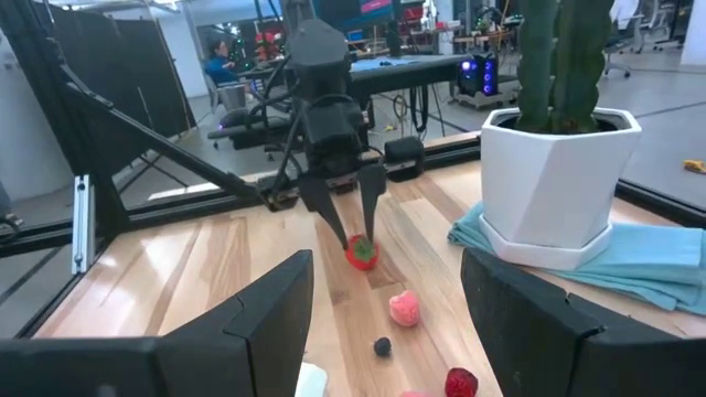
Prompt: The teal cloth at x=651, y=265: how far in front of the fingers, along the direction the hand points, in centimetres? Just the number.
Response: 18.5

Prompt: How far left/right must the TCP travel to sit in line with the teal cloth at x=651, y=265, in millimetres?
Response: right by 258

